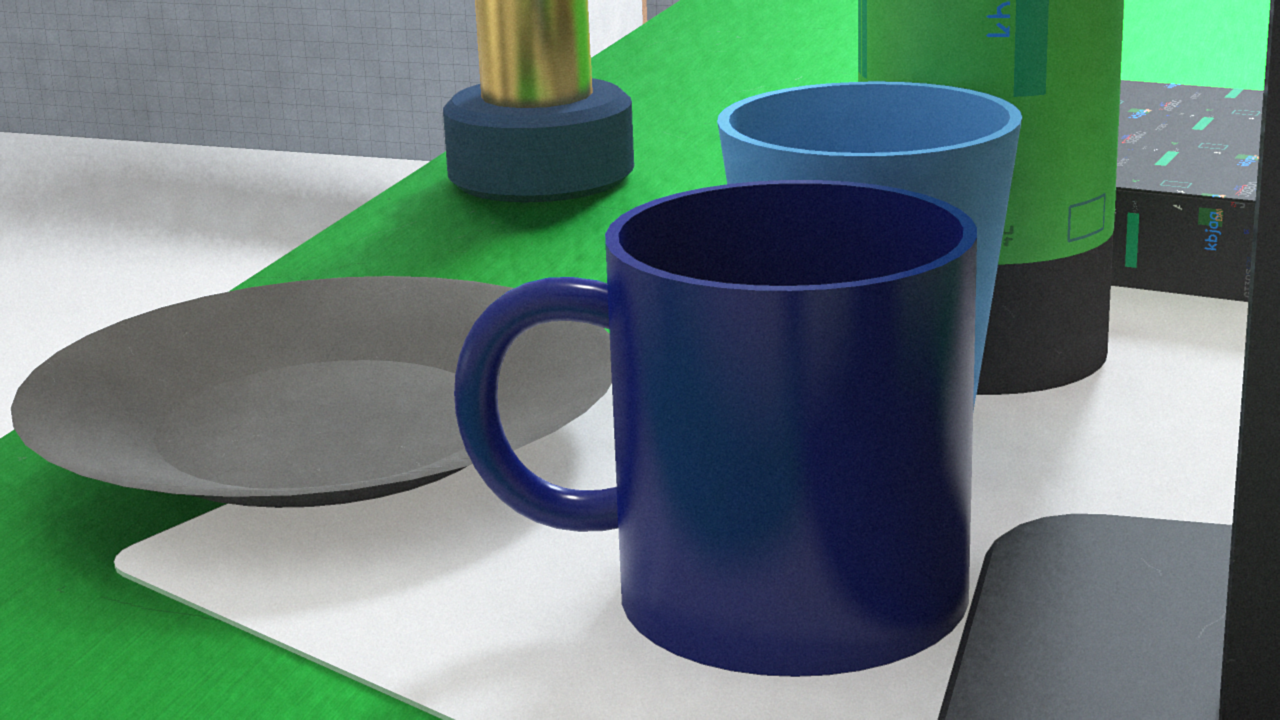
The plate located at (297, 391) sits 609 mm from the camera.
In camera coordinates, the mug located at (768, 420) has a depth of 427 mm.
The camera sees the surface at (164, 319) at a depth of 633 mm.
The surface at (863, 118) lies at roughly 574 mm from the camera.
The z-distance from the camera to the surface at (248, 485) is 545 mm.
